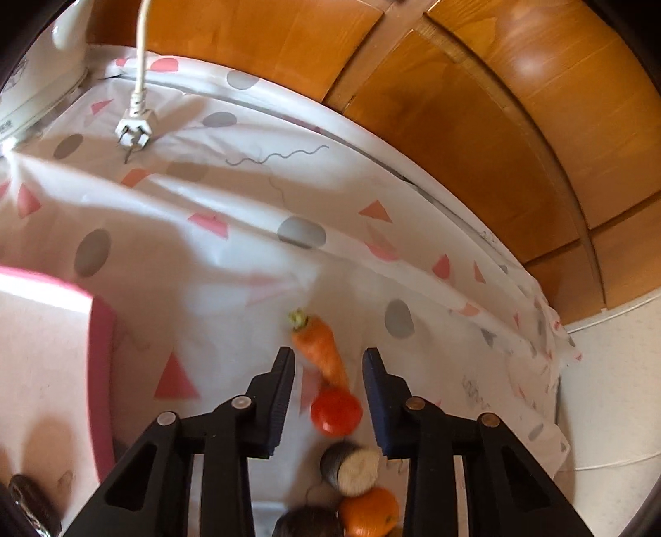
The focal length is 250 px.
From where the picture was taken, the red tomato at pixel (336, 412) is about 127 mm away.
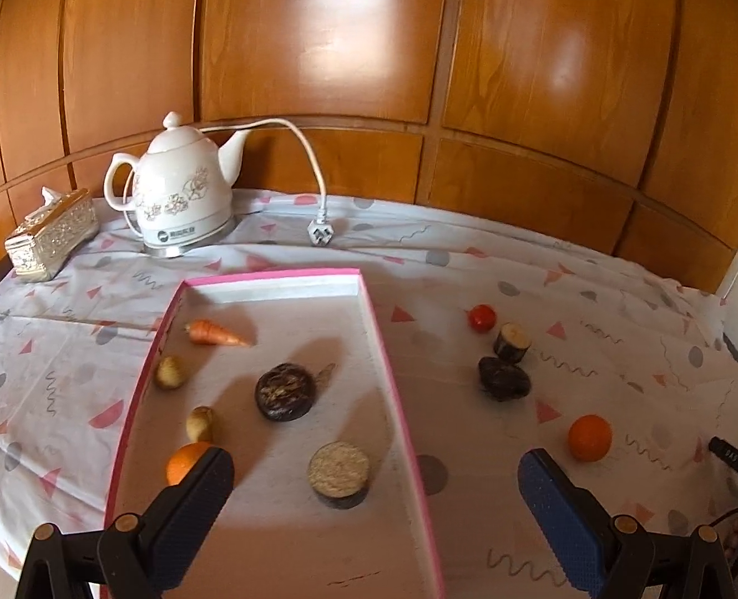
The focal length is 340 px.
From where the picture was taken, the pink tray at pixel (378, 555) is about 152 mm away.
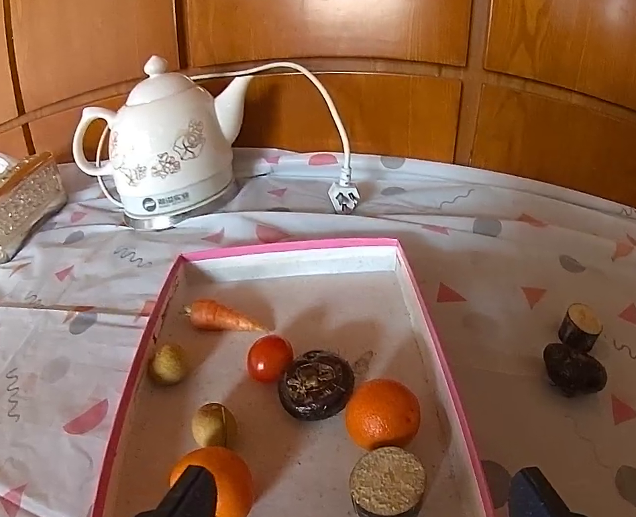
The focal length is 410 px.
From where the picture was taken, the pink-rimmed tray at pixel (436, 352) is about 229 mm away.
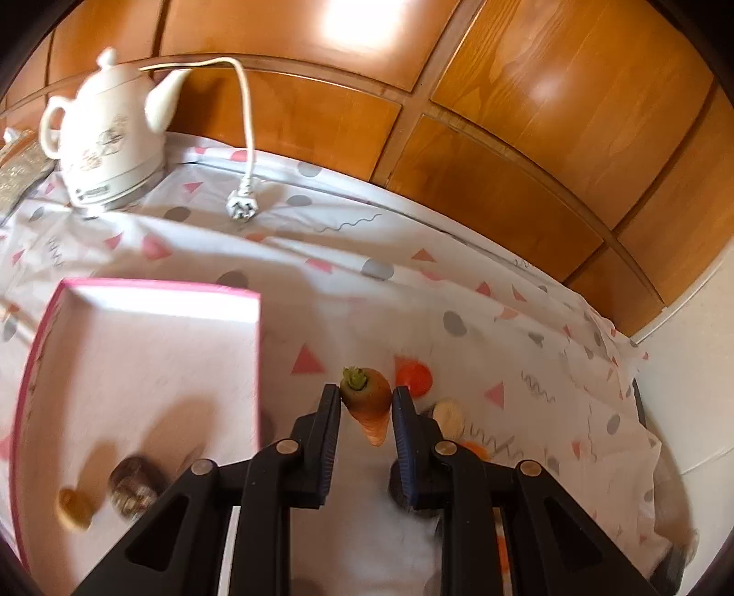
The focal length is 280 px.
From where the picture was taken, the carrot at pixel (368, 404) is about 129 mm away.
